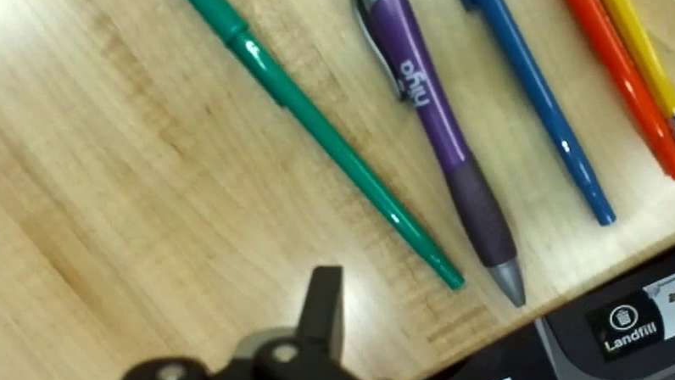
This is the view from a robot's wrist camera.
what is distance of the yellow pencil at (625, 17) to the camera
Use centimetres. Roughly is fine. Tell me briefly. About 19 cm from the camera.
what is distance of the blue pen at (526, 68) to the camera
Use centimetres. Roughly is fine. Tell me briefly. About 20 cm from the camera.
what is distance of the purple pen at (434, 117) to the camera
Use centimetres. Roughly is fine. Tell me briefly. About 21 cm from the camera.
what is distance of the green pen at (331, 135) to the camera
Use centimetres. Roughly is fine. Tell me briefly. About 21 cm from the camera.
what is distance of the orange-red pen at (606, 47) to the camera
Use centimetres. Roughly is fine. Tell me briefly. About 20 cm from the camera.
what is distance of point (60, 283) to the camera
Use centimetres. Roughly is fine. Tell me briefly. About 25 cm from the camera.
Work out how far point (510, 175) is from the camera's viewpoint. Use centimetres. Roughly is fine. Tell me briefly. Estimated at 22 cm.
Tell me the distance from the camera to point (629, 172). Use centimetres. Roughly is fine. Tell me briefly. Looks like 21 cm.
